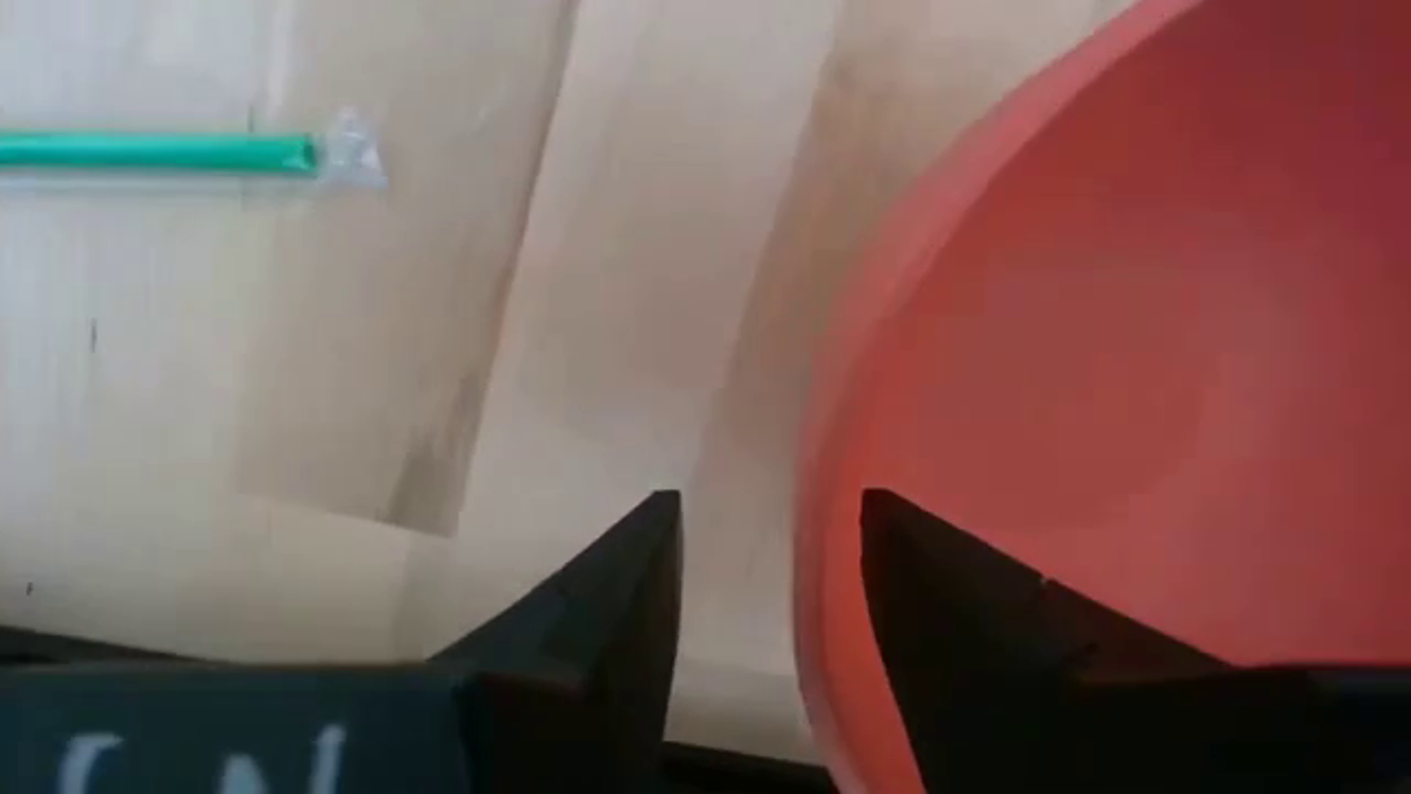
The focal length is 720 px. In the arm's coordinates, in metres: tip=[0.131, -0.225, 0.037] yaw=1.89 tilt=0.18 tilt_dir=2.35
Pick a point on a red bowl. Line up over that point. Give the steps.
Red bowl: pixel (1114, 365)
Spot straight below the gripper: (719, 429)
Offset right in the image ≈ 0.075 m
Offset up in the image ≈ 0.017 m
Image right, in the arm's axes = (cos(yaw), sin(yaw)) = (cos(1.89), sin(1.89)) = (-0.314, 0.949)
Image up, in the arm's axes = (-sin(yaw), cos(yaw)) = (-0.949, -0.314)
Move = offset right × image right + offset up × image up = 0.075 × (-0.314, 0.949) + 0.017 × (-0.949, -0.314) = (-0.040, 0.066) m
Target = tip + move = (0.131, -0.225) + (-0.040, 0.066) = (0.091, -0.159) m
Length of the move = √((-0.040)² + 0.066²) = 0.077 m
Already lined up (within 0.02 m)? 0.077 ≥ 0.02, so no
